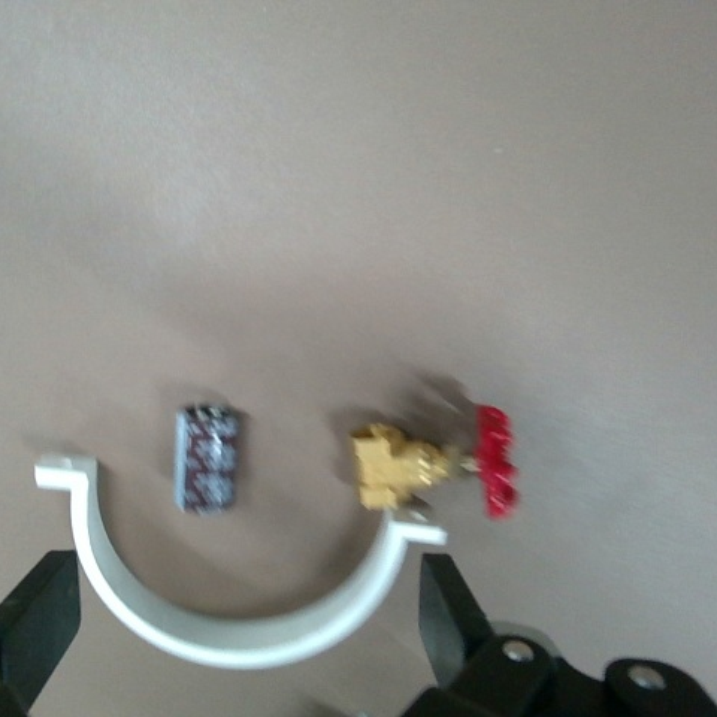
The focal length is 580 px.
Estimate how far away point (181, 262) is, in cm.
27.7
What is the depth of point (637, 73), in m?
0.257
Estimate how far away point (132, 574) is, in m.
0.308
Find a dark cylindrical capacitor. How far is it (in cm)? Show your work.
Position in the image: (206, 436)
Edges: (204, 513), (209, 406)
Apparent span = sqrt((209 - 204)^2 + (513 - 406)^2) = 107 px
Actual span: about 5.0 cm
Depth = focal length * actual span / apparent span = 580 * 5.0 / 107 = 27.1 cm
